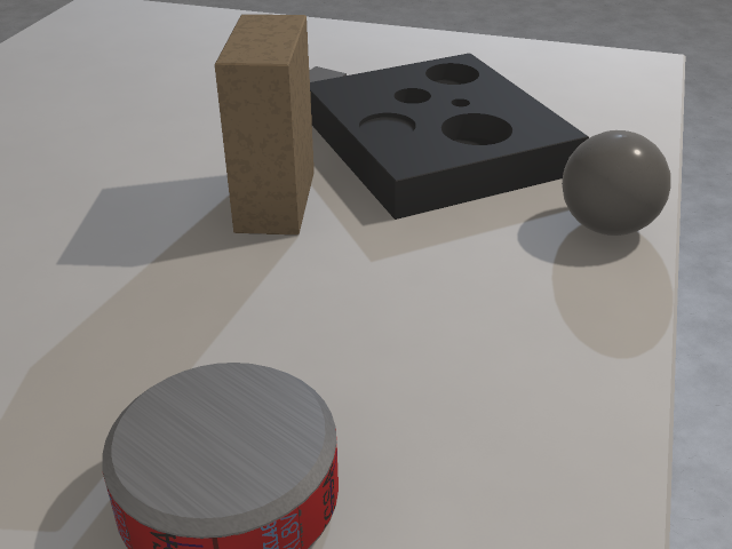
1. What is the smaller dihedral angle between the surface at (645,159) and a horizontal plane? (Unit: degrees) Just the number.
37
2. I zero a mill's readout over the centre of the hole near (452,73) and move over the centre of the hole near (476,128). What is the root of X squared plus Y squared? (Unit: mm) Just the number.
84
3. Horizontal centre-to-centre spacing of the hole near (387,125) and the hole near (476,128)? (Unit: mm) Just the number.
55
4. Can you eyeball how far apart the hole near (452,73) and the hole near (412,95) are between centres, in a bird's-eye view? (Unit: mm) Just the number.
46
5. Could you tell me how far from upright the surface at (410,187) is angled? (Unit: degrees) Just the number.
0
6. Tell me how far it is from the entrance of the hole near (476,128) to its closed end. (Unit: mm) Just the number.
17
